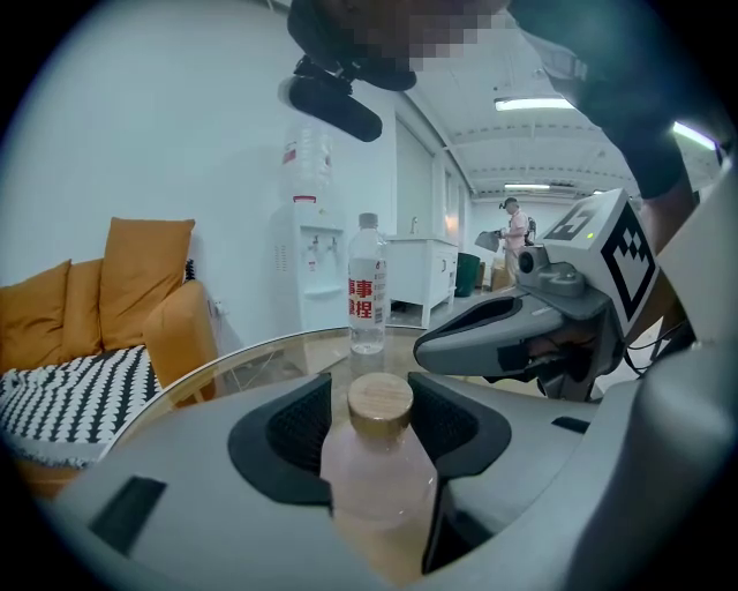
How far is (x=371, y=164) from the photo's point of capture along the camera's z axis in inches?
57.45

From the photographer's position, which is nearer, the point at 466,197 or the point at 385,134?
the point at 385,134

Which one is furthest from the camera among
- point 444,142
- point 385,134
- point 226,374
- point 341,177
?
point 444,142

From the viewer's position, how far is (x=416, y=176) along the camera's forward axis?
2428 millimetres

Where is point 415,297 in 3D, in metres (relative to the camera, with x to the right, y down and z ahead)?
(0.441, 0.065, 1.639)

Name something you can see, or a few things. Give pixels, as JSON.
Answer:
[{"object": "black-and-white striped cover", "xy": [69, 393]}]

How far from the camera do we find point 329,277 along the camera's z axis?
91.8 centimetres

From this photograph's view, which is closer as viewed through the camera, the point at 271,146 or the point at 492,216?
the point at 271,146

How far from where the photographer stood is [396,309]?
2.08 metres

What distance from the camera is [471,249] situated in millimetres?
5113

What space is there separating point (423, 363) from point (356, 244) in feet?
0.65

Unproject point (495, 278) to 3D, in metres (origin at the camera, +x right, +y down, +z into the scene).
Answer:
(2.440, -0.229, 2.946)

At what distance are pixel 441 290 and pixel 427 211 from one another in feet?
5.75

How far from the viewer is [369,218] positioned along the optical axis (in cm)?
26.7

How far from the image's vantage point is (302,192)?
0.78 meters

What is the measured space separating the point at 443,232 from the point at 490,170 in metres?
2.81

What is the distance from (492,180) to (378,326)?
5763 mm

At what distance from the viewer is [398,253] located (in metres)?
1.67
